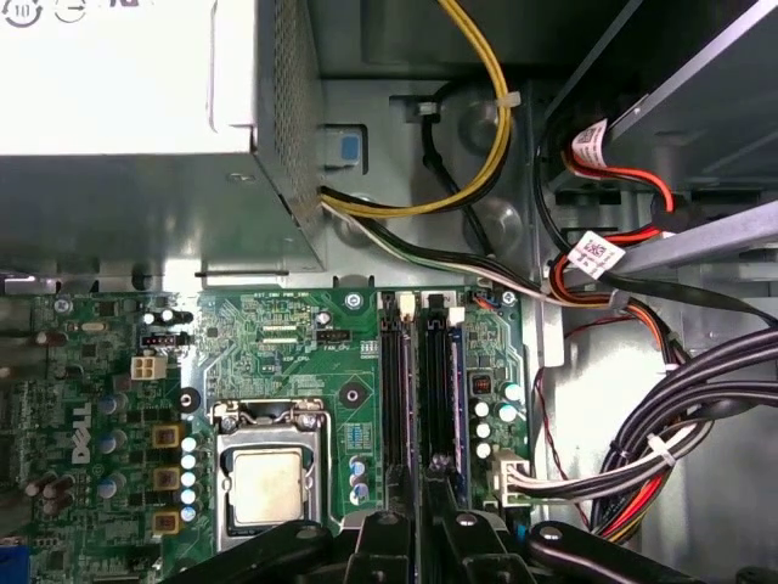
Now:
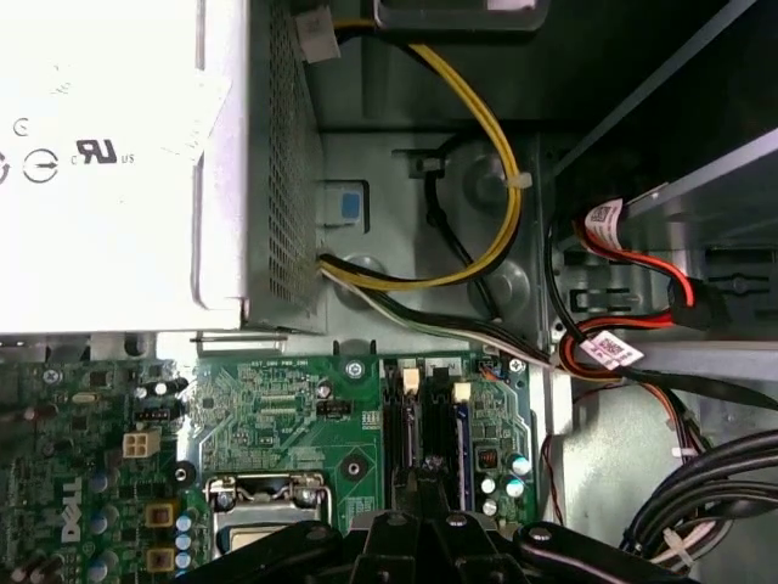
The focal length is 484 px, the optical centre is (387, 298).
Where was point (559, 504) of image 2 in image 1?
[551, 431]
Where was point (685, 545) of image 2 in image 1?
[667, 447]
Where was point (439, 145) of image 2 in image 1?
[435, 91]
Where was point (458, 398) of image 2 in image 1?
[453, 322]
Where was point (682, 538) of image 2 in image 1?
[665, 441]
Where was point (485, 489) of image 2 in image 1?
[479, 413]
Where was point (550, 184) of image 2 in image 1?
[541, 127]
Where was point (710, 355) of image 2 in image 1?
[684, 237]
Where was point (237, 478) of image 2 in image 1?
[240, 403]
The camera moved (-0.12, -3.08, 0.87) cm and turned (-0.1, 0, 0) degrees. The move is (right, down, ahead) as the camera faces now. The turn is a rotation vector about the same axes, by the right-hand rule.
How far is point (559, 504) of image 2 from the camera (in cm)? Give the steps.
Same point in image 1: (551, 431)
Lens distortion: small
Without the rotation = (551, 431) rotated by (0.1, 0, 0) degrees = (551, 430)
Parallax in y = 430 − 504 = -74 px
Pixels from centre = 430 − 298 = 132 px
Depth = (focal length × move down − pixels from centre × move ahead) / parallax = (484 × (-3.08) − 132 × 0.87) / (-74) = (-1490.72 − 114.84) / (-74) = -1605.56 / (-74) = 21.7 cm
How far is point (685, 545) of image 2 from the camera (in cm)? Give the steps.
Same point in image 1: (667, 447)
Lens distortion: small
Without the rotation = (667, 447) rotated by (0.1, 0, 0) degrees = (667, 446)
Parallax in y = 446 − 545 = -99 px
Pixels from centre = 446 − 298 = 148 px
Depth = (focal length × move down − pixels from centre × move ahead) / parallax = (484 × (-3.08) − 148 × 0.87) / (-99) = (-1490.72 − 128.76) / (-99) = -1619.48 / (-99) = 16.4 cm
